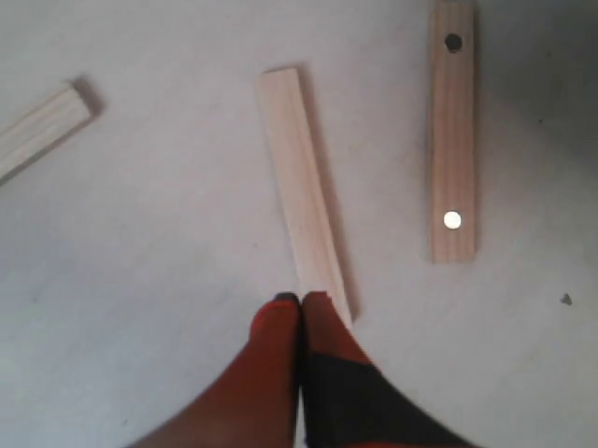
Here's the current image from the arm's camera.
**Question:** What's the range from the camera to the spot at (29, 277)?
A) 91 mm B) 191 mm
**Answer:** B

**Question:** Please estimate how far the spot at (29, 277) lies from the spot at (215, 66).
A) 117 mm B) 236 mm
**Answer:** A

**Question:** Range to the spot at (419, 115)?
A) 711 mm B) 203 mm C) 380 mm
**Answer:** B

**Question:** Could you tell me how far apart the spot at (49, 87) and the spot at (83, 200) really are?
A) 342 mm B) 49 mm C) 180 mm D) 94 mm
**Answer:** B

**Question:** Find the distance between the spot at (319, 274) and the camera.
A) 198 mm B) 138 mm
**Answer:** A

